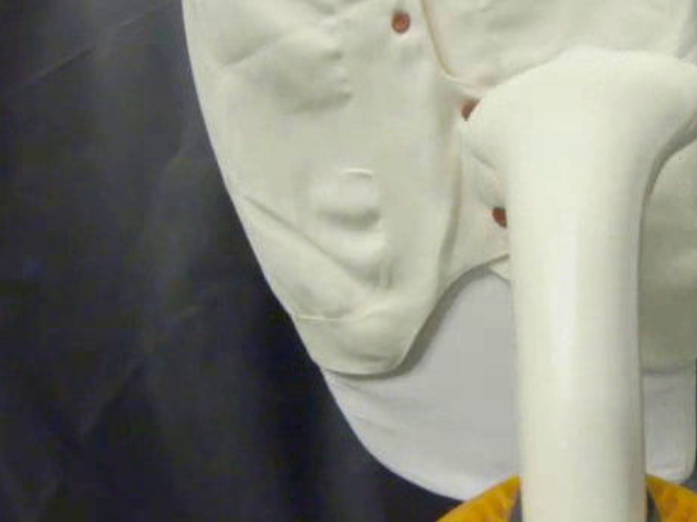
- Which has the larger distance to the camera, the spot at pixel [494, 50] or the spot at pixel [438, 352]?
- the spot at pixel [438, 352]
- How far does the camera sit from the spot at pixel [448, 339]?
- around 37.9 cm
- The spot at pixel [419, 346]: more than 90 cm from the lens or not? Yes or no?
- no
